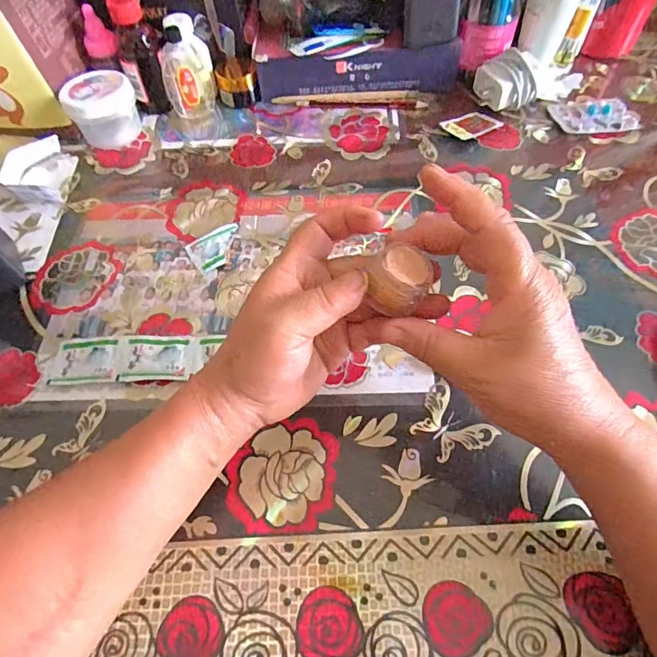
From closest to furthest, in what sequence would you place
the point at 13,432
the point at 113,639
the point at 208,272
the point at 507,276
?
the point at 507,276
the point at 113,639
the point at 13,432
the point at 208,272

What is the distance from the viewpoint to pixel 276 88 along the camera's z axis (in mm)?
497

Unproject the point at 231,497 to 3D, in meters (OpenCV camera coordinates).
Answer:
(-0.062, 0.108, 0.293)

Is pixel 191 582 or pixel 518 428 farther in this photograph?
pixel 191 582

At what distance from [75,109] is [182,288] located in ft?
0.70

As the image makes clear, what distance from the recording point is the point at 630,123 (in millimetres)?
461

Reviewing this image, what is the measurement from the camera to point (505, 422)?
0.21 meters

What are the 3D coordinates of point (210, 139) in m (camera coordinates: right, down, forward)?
(-0.124, -0.200, 0.484)

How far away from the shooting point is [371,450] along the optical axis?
30.6 centimetres

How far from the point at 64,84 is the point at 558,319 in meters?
0.49

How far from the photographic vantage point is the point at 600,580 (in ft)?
0.84

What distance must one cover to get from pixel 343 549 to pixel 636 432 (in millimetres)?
170

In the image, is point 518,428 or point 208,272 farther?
point 208,272

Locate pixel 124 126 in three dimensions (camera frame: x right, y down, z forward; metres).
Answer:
(-0.205, -0.204, 0.462)

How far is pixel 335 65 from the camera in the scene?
47.9 centimetres

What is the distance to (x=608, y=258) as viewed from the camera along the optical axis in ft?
1.23

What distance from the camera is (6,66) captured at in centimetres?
41.7

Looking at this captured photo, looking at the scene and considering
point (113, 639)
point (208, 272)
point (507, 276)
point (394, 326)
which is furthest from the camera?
point (208, 272)

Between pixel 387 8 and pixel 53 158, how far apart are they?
0.38m

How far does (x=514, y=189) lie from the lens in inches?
16.62

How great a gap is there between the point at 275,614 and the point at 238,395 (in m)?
0.13

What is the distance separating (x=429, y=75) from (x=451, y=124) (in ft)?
0.23

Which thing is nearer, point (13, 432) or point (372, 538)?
point (372, 538)
